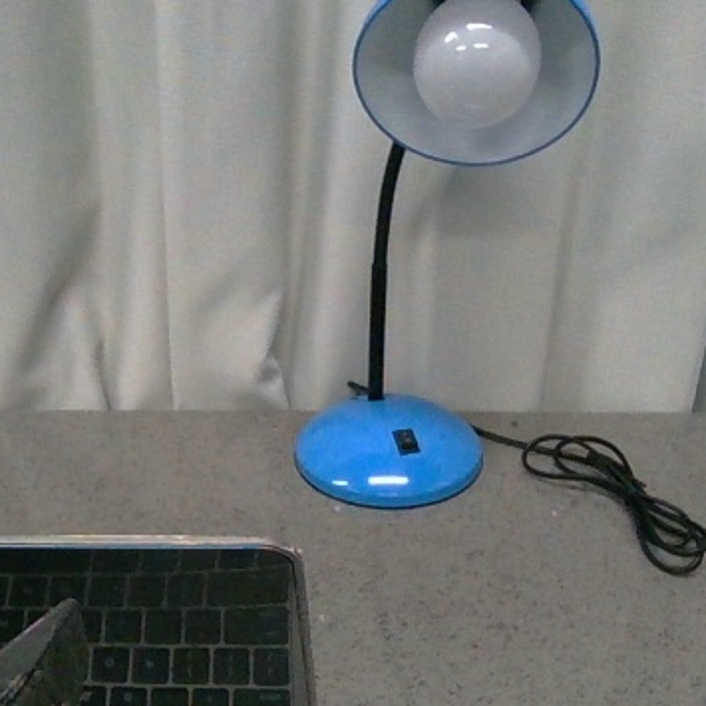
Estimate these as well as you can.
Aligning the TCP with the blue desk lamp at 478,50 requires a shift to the right.
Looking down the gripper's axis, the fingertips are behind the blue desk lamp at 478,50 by 0.33 meters.
